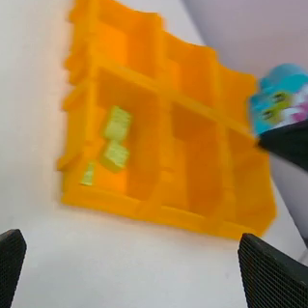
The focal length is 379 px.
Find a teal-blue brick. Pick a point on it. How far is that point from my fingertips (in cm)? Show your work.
Where the fingertips would meet: at (129, 237), depth ~ 14.9 cm
Teal-blue brick: at (284, 98), depth ~ 29.7 cm
Ahead = object depth - fingertip depth = 29.7 - 14.9 = 14.8 cm
Right of the fingertips ~ 11.6 cm
Down from the fingertips ~ -9.2 cm
Total distance = sqrt(ahead**2 + right**2 + down**2) = sqrt(14.8**2 + 11.6**2 + (-9.2)**2) = 20.9 cm
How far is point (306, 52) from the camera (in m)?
0.70
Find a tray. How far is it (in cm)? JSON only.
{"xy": [194, 166], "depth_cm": 61.1}
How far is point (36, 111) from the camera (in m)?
0.48
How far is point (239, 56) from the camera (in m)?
0.78
